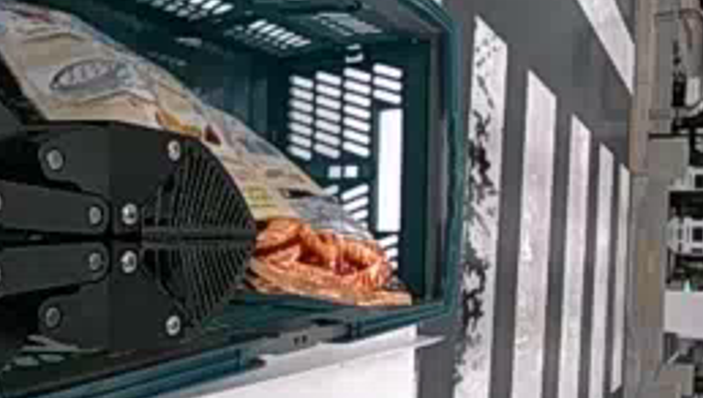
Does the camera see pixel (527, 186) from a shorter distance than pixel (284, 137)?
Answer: nope
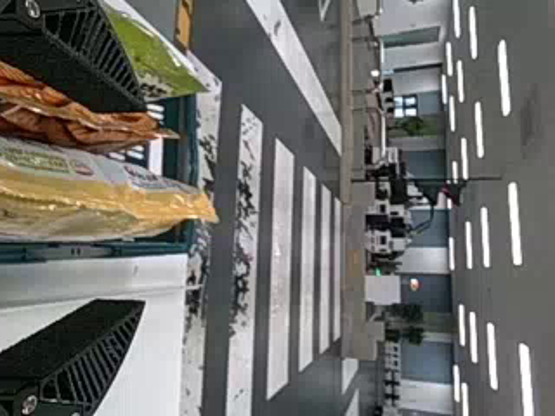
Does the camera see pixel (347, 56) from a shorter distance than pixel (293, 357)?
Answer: nope
